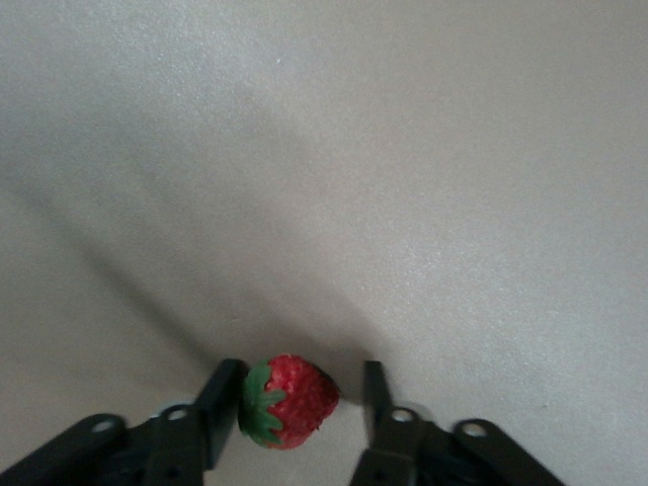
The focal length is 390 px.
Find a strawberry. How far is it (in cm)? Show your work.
Pixel: (289, 401)
Edge pixels: (252, 440), (312, 365)
Size in the image = √((312 - 252)² + (440 - 365)²) = 96 px
Physical size ≈ 3.2 cm
Depth = focal length · physical size / size in the image = 390 · 3.2 / 96 = 13.0 cm
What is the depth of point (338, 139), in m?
0.147
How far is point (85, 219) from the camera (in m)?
0.146
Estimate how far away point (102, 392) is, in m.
0.150
